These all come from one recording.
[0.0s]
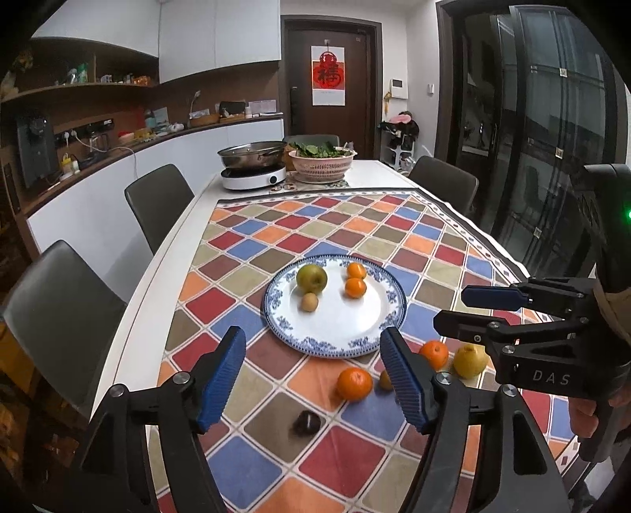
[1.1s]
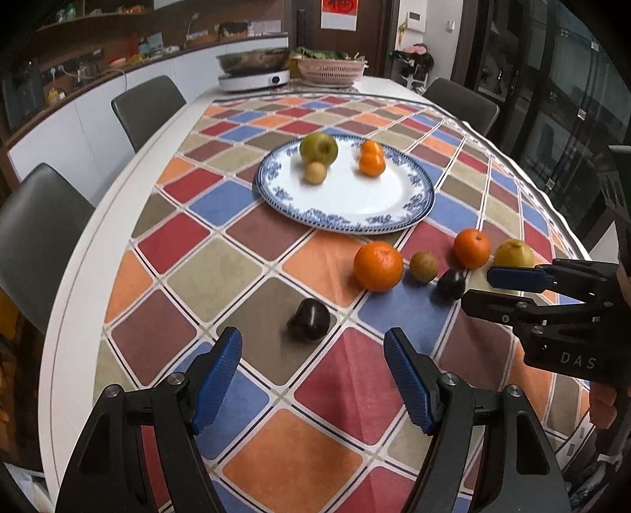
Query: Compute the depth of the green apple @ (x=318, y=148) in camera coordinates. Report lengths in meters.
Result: approx. 0.266m
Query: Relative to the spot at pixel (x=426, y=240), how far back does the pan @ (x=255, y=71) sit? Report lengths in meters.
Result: approx. 0.332m
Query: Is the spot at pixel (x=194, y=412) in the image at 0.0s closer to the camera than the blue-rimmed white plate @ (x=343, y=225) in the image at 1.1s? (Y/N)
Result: Y
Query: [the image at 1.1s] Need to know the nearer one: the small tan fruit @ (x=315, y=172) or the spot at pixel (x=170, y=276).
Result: the spot at pixel (x=170, y=276)
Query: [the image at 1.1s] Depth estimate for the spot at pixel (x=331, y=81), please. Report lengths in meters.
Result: approx. 0.611m
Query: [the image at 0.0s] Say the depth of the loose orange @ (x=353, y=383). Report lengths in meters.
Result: approx. 0.234m
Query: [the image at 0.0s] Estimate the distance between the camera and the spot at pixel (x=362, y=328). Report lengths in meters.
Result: approx. 0.328m
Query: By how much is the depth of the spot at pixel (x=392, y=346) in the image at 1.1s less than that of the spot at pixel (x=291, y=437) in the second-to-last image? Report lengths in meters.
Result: 0.106m
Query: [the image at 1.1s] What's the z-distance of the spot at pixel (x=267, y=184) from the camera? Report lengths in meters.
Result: approx. 0.258m
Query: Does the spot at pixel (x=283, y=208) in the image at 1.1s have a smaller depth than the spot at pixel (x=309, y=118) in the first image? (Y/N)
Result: Y
